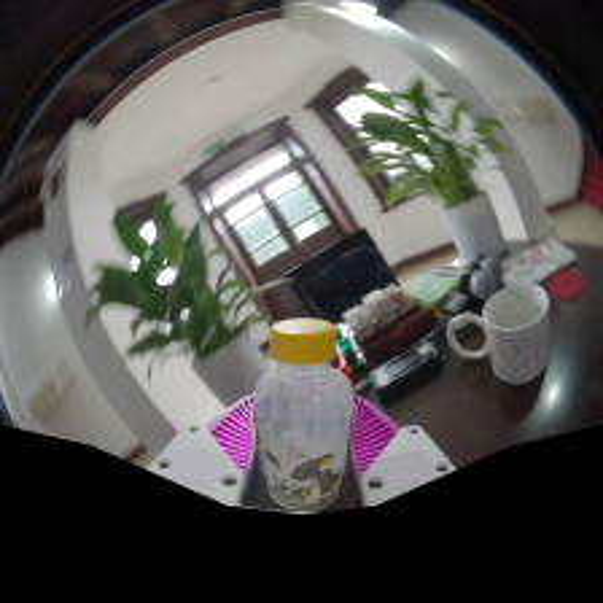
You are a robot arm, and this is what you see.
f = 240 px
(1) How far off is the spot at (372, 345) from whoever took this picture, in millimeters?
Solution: Roughly 395 millimeters.
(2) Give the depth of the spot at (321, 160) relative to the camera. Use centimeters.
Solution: I'd say 291.1 centimeters.
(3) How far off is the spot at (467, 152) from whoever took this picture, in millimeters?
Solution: Depth: 480 millimeters.
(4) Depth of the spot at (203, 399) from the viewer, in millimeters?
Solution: About 1268 millimeters from the camera.
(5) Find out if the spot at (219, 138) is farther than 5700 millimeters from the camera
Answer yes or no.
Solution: no
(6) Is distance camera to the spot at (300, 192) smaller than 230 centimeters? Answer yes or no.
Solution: no
